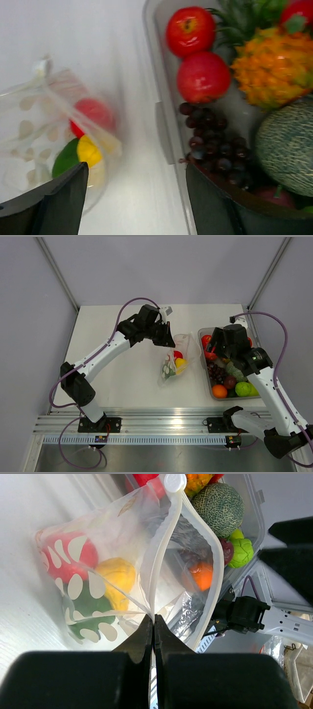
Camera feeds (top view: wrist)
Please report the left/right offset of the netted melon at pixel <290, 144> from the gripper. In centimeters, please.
Right by 17.4 centimeters
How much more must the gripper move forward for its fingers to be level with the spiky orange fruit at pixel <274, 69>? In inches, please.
6.1 inches
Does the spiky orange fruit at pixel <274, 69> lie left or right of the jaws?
Right
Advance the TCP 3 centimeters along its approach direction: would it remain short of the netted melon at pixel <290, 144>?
Yes
